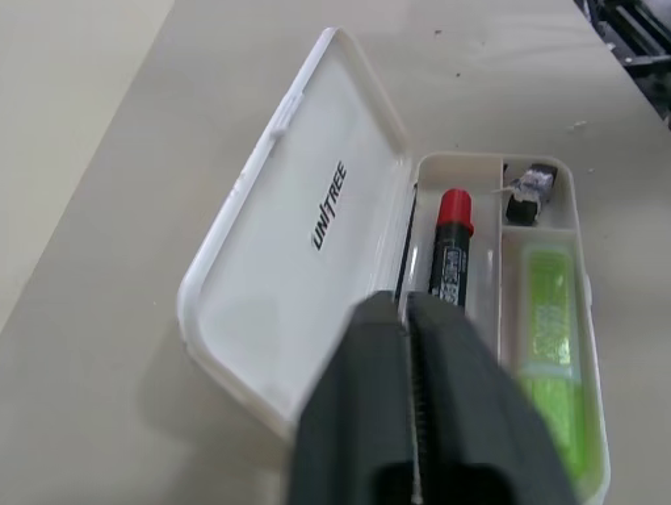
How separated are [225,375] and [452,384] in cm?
8.5

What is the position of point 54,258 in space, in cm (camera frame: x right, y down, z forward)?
(-16.9, 0.4, 31.9)

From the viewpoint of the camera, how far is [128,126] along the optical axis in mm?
407

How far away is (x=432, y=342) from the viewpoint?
0.074 metres

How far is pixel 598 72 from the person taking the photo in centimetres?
37.7

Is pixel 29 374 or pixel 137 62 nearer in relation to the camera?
pixel 29 374

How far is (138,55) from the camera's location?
490 millimetres

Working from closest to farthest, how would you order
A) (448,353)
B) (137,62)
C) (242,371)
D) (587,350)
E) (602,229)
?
(448,353)
(242,371)
(587,350)
(602,229)
(137,62)

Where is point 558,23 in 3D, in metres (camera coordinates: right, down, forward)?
(0.190, -0.196, 0.436)

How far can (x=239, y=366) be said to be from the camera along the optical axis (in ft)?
0.466

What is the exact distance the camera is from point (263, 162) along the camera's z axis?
17.0 centimetres

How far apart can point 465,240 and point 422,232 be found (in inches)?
1.07

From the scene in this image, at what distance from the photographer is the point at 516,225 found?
27.4cm

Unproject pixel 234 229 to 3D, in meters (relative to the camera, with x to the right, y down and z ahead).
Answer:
(-0.029, -0.007, 0.153)

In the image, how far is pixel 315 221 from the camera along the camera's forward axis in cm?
19.6

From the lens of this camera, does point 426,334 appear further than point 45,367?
No

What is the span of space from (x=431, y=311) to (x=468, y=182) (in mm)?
233

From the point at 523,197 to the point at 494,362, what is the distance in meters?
0.222

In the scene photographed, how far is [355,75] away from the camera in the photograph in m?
0.252

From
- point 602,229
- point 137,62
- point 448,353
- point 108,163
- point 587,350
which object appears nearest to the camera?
point 448,353

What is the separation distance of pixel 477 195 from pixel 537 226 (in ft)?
0.129

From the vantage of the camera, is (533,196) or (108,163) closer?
(533,196)

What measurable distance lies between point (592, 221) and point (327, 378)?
9.61 inches
